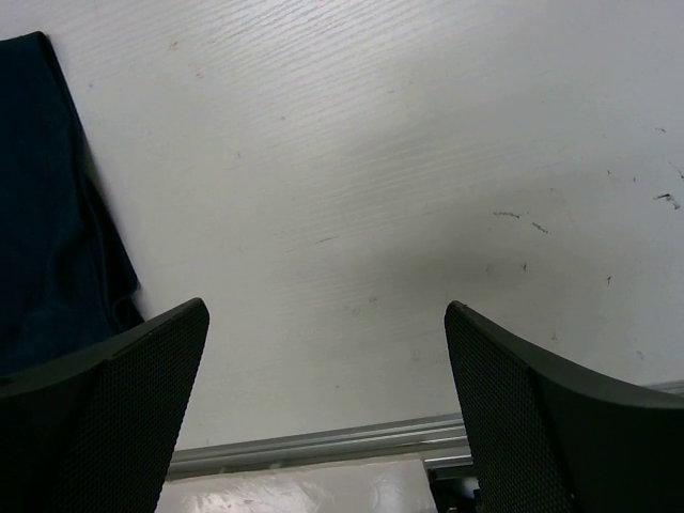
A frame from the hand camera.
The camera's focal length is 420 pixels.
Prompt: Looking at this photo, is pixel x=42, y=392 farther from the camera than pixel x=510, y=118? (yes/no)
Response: No

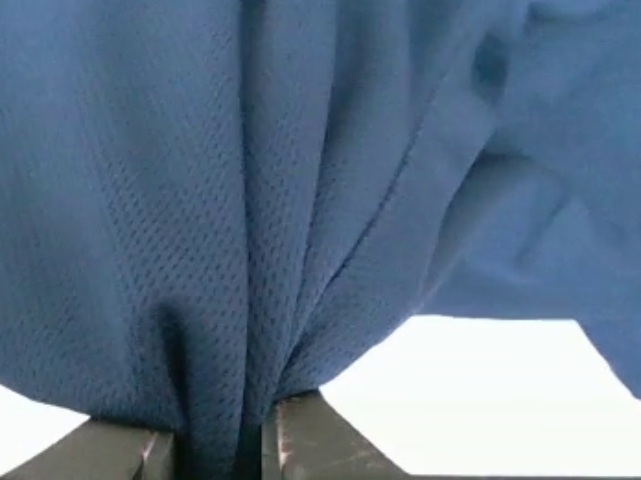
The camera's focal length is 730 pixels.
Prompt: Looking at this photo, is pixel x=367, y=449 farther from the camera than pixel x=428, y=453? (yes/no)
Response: No

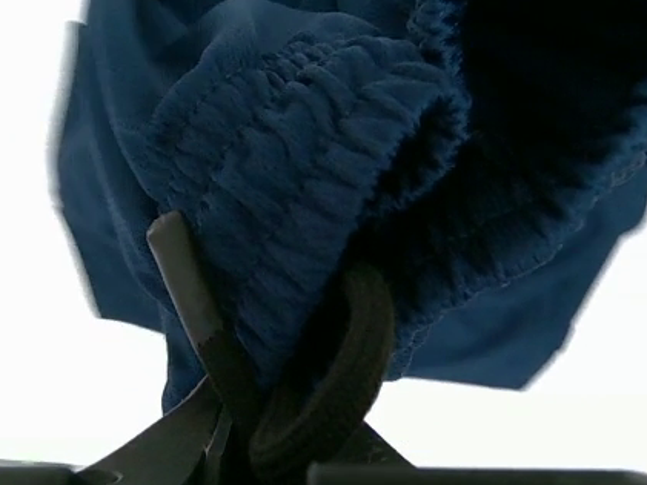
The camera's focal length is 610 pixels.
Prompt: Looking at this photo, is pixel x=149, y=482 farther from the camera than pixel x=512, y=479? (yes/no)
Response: Yes

